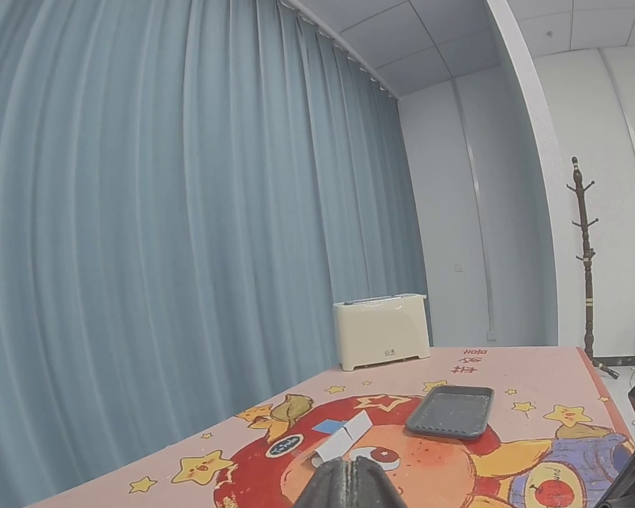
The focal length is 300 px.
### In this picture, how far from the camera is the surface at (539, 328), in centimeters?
around 217 centimeters

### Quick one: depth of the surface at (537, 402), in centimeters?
around 34 centimeters

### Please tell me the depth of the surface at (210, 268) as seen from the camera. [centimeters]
around 108 centimeters

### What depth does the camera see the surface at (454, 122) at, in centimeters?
around 273 centimeters

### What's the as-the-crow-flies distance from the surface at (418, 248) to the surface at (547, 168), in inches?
around 62 inches

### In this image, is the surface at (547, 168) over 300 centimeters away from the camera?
no

